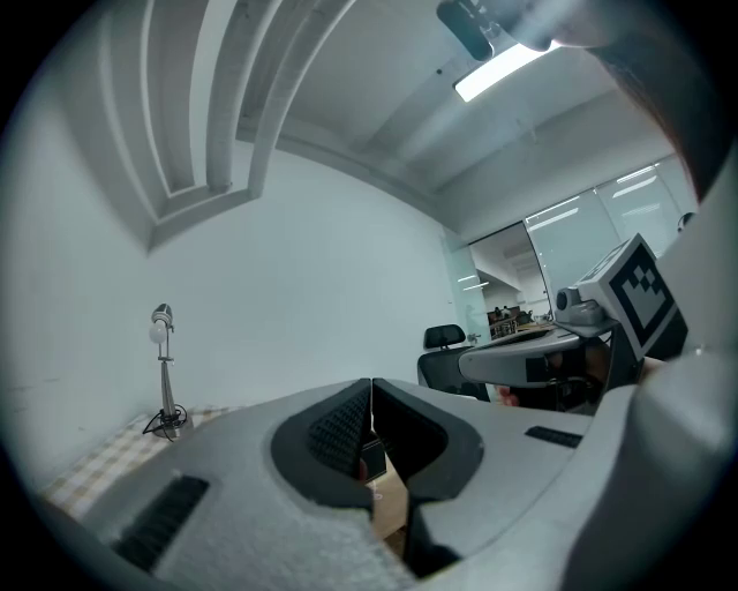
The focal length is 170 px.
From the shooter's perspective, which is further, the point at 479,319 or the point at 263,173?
the point at 479,319

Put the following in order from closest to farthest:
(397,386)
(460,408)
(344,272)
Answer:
(460,408) < (397,386) < (344,272)

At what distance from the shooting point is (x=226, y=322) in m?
0.64

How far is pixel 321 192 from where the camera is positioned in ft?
3.72

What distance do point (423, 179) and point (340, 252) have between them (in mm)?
2387

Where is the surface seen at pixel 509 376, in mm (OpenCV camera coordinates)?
(109, 64, 106)

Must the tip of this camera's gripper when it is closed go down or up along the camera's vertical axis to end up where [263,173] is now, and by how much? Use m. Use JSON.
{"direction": "up", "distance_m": 0.690}

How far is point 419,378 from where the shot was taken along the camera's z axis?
4.064 ft

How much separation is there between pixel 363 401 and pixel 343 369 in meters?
0.91

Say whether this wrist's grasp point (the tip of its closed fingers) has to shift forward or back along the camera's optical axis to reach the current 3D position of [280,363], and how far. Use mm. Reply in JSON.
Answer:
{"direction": "forward", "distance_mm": 631}

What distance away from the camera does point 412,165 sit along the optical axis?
2223mm

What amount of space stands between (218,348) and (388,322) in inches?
38.98

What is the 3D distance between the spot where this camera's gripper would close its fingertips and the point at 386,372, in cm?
108.0

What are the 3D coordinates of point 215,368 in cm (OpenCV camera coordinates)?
(-66.1, 31.9, 56.6)

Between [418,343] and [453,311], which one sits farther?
[453,311]

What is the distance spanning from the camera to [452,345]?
142.9 cm

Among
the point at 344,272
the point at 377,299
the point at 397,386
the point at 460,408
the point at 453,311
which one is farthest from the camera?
the point at 453,311

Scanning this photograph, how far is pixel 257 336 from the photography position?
0.71 metres

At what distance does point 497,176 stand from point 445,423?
3.25 metres

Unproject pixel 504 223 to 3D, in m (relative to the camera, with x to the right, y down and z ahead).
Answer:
(1.976, -1.042, 2.041)

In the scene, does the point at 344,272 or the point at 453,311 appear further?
the point at 453,311

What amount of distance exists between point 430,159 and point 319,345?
2.85 m

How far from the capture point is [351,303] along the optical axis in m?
1.06

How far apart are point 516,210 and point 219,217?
10.534 feet

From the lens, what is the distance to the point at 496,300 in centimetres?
424.9

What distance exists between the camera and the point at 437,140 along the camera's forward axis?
1.80 meters

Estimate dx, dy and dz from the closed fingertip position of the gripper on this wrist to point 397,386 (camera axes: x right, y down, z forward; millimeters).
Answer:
(9, 0, -17)
